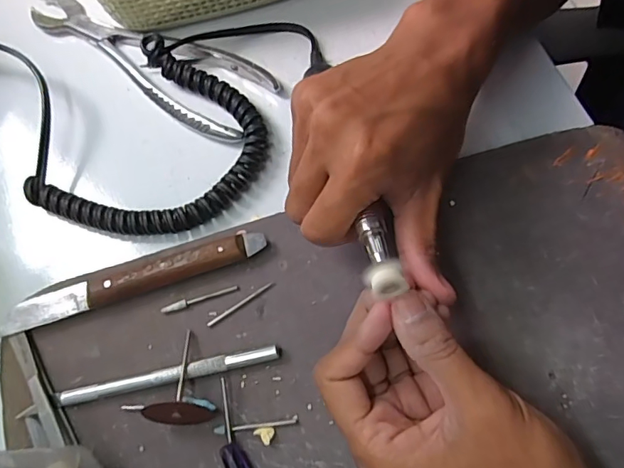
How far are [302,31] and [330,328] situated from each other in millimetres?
205

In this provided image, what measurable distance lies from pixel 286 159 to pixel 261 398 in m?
0.145

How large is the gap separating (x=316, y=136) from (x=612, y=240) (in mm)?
183

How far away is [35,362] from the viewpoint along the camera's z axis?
10.59 inches

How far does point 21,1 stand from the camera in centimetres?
37.1

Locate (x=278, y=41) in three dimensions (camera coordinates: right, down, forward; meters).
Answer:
(-0.023, -0.134, 0.343)

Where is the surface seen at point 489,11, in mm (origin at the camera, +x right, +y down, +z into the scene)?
(96, -120, 264)

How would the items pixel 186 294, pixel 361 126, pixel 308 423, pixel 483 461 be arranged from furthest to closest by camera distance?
pixel 186 294
pixel 308 423
pixel 361 126
pixel 483 461

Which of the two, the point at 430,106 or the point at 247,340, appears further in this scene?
the point at 247,340

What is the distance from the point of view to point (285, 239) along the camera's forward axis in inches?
11.44

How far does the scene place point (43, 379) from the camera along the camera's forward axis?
267 mm

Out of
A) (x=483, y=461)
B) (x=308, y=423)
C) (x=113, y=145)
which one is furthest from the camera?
(x=113, y=145)

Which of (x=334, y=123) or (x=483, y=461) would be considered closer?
(x=483, y=461)

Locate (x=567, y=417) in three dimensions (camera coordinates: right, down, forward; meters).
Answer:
(0.129, 0.092, 0.246)

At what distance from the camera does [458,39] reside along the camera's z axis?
0.837 ft

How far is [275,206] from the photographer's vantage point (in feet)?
0.992

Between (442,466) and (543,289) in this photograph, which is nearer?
(442,466)

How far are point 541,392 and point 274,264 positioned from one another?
0.157 m

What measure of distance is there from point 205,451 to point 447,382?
5.29 inches

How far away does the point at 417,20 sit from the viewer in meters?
0.261

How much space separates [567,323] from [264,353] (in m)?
0.164

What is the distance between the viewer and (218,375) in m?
0.263

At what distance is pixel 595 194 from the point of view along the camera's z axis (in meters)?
0.287
